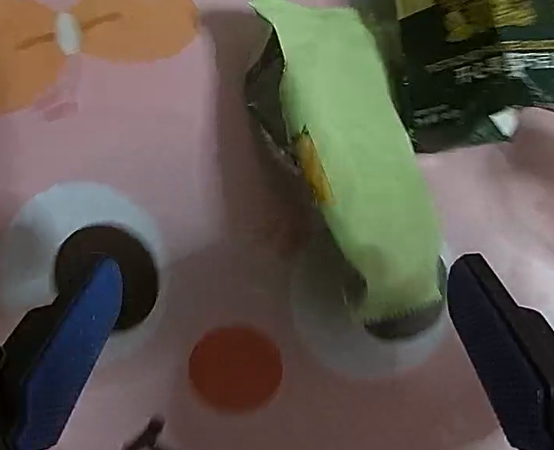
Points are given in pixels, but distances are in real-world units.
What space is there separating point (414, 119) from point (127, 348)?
0.13m

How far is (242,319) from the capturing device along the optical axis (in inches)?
6.66

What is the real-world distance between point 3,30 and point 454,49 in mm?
180

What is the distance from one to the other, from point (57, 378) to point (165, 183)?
97 mm

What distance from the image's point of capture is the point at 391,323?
0.577ft

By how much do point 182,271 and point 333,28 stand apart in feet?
0.34

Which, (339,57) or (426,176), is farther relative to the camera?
(426,176)

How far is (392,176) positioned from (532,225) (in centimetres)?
8.6

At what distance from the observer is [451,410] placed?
177 mm

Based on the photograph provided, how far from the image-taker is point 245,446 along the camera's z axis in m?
0.17

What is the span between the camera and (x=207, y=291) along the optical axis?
0.17 meters

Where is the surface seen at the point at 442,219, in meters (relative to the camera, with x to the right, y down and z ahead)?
(0.065, -0.001, 0.182)

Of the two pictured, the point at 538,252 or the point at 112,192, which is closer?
the point at 112,192

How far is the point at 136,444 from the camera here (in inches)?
6.32

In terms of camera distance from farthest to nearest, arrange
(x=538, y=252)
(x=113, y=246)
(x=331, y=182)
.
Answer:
(x=538, y=252), (x=113, y=246), (x=331, y=182)

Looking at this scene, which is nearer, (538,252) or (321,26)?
(321,26)

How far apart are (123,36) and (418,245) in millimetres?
134

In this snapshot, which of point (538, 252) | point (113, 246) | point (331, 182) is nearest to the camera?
point (331, 182)

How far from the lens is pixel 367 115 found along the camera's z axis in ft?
0.49

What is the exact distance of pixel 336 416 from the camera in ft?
0.56

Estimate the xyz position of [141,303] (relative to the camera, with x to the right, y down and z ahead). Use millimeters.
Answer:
(-47, 29, 165)

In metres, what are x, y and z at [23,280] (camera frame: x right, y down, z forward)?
(-0.092, 0.024, 0.159)

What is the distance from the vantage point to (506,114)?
147mm
